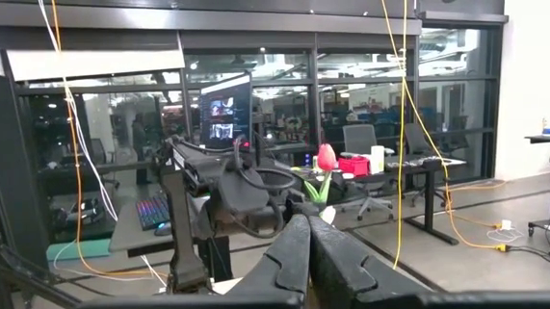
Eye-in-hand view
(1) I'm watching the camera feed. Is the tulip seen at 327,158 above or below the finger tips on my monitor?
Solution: above
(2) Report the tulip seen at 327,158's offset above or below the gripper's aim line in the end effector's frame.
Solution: 11.3 centimetres down
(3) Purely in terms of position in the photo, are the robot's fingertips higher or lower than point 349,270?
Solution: higher
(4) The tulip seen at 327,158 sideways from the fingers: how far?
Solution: 6.7 centimetres right
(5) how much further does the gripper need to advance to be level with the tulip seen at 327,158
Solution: 43.0 centimetres
